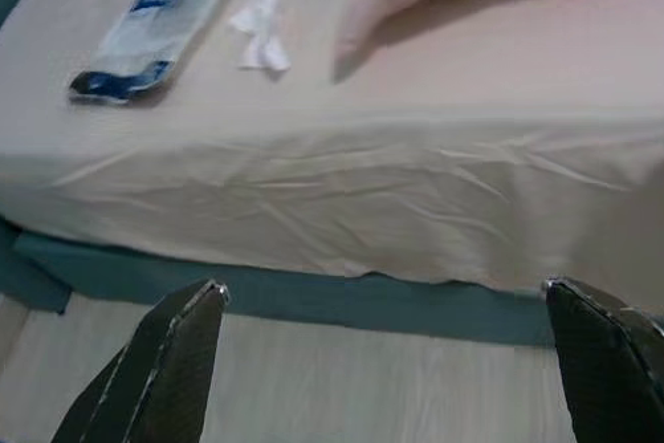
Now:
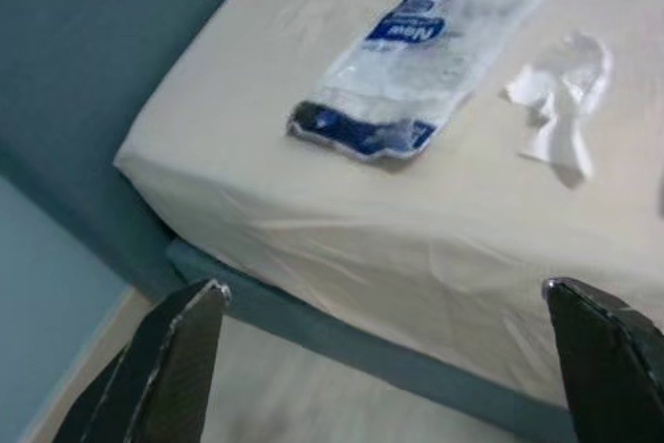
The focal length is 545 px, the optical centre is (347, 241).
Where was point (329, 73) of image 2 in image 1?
[102, 45]
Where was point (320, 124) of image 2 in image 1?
[92, 86]
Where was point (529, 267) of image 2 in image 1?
[252, 148]
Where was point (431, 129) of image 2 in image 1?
[167, 63]
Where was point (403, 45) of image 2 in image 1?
[156, 9]
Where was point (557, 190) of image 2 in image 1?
[266, 86]
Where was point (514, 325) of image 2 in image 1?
[267, 204]
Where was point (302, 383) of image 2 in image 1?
hidden
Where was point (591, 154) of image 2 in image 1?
[288, 53]
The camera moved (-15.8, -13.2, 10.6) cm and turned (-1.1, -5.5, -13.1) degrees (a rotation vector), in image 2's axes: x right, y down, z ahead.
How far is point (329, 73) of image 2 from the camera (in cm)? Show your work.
Same point in image 1: (102, 45)
Lens distortion: small
Corrected for the turn = (102, 45) rotated by (1.1, 5.5, 13.1) degrees = (210, -4)
Shift in x = 210 - 329 = -119 px
Pixels from centre = 210 - 347 = -137 px
Depth = (focal length × move right - pixels from centre × move ahead) / shift = (545 × (-15.8) - (-137) × 10.6) / (-119) = (-8611 - (-1452.2)) / (-119) = -7158.8 / (-119) = 60.2 cm
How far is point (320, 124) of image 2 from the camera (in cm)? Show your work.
Same point in image 1: (92, 86)
Lens distortion: small
Corrected for the turn = (92, 86) rotated by (1.1, 5.5, 13.1) degrees = (192, 34)
Shift in x = 192 - 320 = -128 px
Pixels from centre = 192 - 347 = -155 px
Depth = (focal length × move right - pixels from centre × move ahead) / shift = (545 × (-15.8) - (-155) × 10.6) / (-128) = (-8611 - (-1643)) / (-128) = -6968 / (-128) = 54.4 cm
